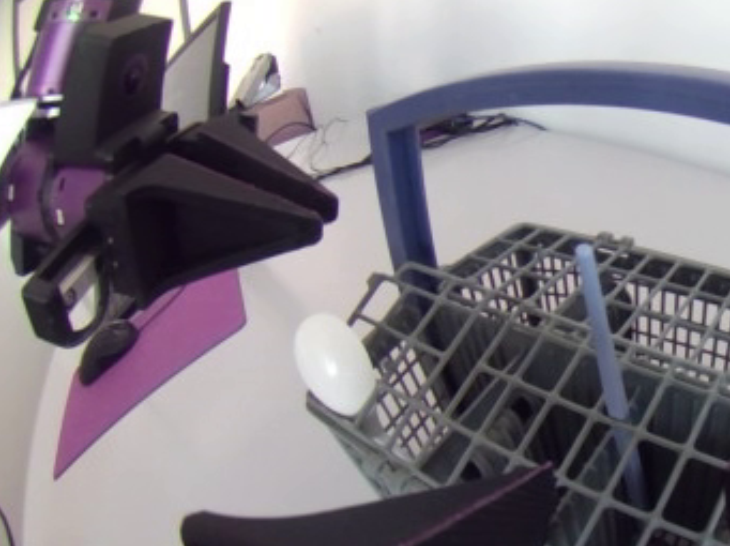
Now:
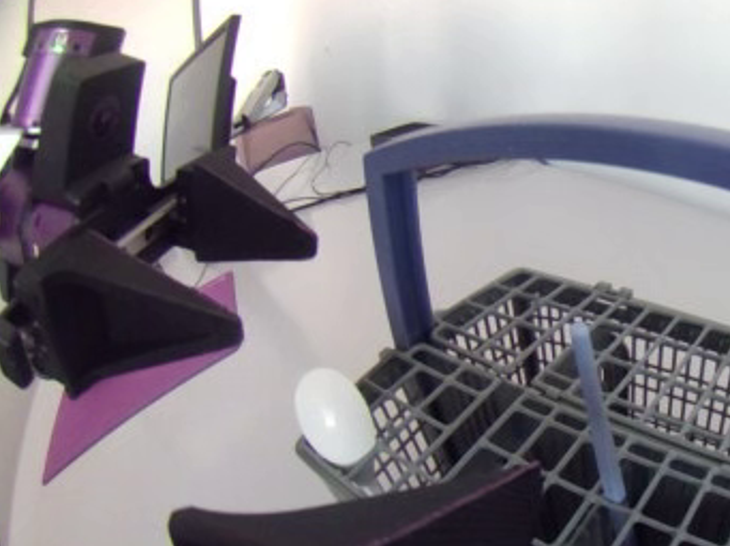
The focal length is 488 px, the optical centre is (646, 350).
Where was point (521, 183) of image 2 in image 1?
[519, 149]
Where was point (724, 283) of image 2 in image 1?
[725, 238]
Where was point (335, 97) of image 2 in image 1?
[328, 76]
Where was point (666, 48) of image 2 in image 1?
[660, 9]
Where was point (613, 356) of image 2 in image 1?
[616, 300]
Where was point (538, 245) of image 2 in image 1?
[538, 204]
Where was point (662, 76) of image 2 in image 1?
[657, 37]
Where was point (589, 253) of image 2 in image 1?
[588, 211]
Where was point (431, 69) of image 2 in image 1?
[424, 41]
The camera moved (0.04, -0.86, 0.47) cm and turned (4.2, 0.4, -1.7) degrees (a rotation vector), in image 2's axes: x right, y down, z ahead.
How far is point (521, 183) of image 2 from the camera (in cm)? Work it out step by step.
Match in image 1: (519, 149)
Lens distortion: too large to triangulate
Depth ≈ 70.7 cm
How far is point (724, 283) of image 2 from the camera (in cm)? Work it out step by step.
Match in image 1: (725, 238)
Lens distortion: small
Without the rotation = (725, 238) rotated by (-4.2, -0.4, 1.7) degrees = (723, 277)
Parallax in y = 277 - 283 = -6 px, too small to triangulate
Depth ≈ 47.5 cm
